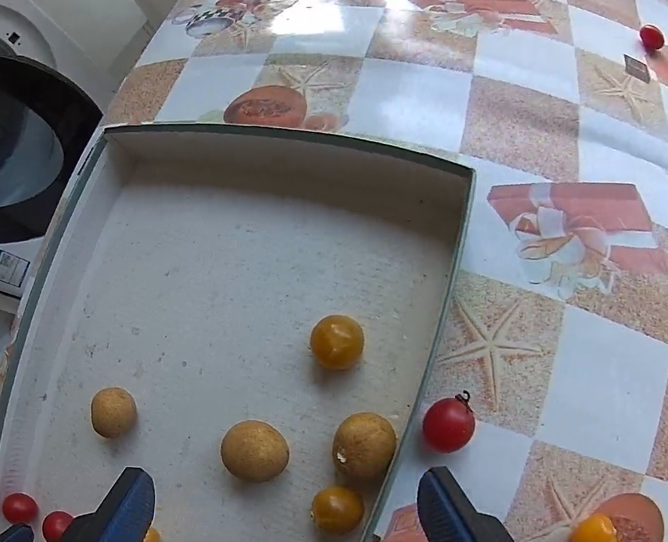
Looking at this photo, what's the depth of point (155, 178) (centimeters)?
24.3 centimeters

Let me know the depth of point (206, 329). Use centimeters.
20.0 centimeters

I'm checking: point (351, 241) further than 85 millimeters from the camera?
Yes

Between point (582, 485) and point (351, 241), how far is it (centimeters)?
15.8 centimeters

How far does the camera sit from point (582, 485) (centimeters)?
14.9 centimeters

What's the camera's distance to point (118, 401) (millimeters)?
177 millimeters

